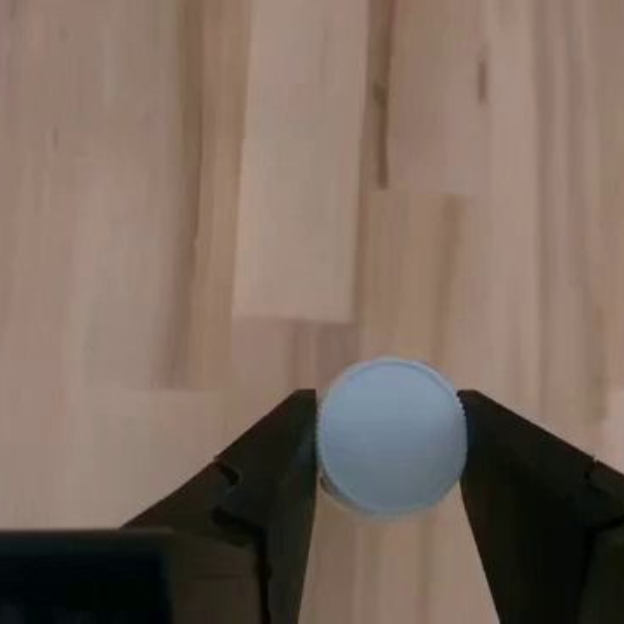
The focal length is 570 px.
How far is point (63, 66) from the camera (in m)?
0.198
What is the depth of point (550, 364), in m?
0.206
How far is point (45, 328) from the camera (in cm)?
18.2
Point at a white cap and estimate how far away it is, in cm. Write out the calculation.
Position in the image: (390, 422)
Opposite edges: (384, 359), (398, 513)
Size in pixels = sqrt((398 - 384)^2 + (513 - 359)^2) = 155 px
Real size ≈ 2.5 cm
Depth = focal length * real size / size in pixels = 570 * 2.5 / 155 = 9.2 cm
